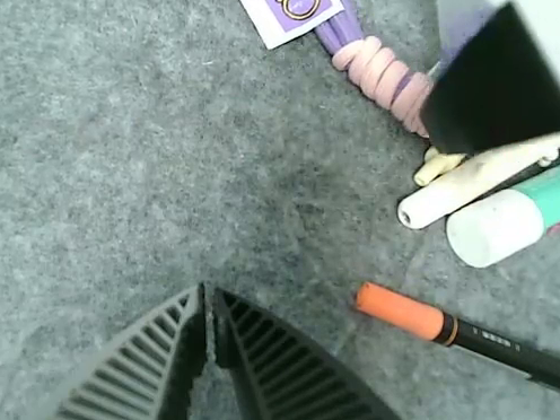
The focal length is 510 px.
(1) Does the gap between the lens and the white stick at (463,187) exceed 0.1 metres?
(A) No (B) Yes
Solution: (B)
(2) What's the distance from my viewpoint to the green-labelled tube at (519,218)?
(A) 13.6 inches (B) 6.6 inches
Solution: (B)
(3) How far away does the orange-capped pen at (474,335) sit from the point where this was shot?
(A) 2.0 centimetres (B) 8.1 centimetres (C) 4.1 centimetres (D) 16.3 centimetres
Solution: (D)
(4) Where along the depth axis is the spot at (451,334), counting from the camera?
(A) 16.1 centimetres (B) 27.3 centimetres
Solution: (A)
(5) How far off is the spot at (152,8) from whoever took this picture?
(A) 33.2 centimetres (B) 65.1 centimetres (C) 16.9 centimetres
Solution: (C)
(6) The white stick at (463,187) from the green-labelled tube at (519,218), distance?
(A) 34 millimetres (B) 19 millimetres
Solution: (B)
